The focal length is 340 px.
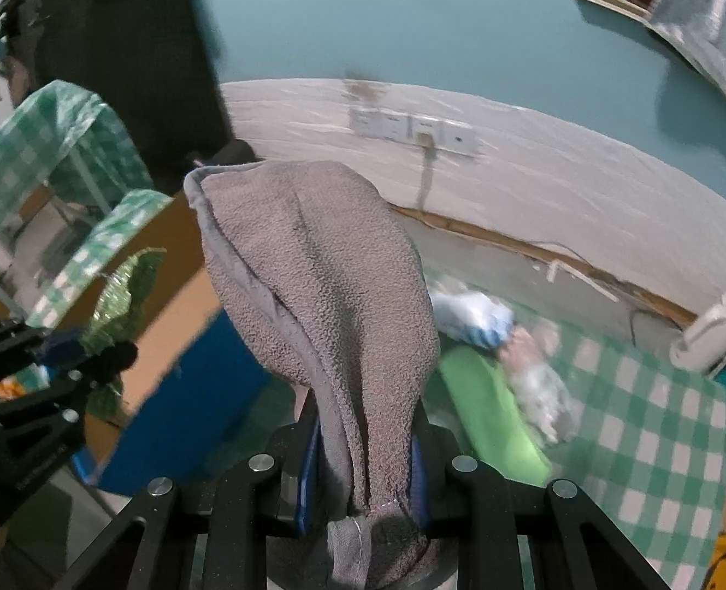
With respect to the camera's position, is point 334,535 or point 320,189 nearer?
point 334,535

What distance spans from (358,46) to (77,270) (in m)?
0.778

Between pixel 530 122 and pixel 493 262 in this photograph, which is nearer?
pixel 530 122

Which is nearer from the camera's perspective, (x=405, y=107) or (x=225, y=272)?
(x=225, y=272)

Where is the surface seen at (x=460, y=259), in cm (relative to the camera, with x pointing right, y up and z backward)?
(26.4, 9.8, -89.1)

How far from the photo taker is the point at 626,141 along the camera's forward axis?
49.8 centimetres

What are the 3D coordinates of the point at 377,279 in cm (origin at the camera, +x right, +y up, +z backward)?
(0.5, 0.5, -11.5)

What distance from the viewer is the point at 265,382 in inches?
12.04

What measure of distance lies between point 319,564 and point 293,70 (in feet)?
3.270

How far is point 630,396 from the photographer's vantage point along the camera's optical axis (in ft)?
0.897

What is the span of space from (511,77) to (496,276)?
505 mm

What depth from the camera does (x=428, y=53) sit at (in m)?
0.593

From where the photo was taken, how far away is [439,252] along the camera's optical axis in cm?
91.0

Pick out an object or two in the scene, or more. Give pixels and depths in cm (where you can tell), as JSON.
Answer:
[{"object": "box", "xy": [181, 399], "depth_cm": 21.6}, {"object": "light green flat cloth", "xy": [487, 416], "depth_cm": 29.4}, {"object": "green-checked tablecloth", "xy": [650, 426]}, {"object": "pale patterned soft toy", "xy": [541, 388], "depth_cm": 26.0}, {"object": "white kettle", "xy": [710, 339]}, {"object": "grey towel", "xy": [323, 290], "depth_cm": 10.7}]

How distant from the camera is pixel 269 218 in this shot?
13.0cm

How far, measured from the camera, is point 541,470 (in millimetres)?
255

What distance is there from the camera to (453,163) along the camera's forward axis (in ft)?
2.603

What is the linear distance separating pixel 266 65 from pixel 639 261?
3.813ft
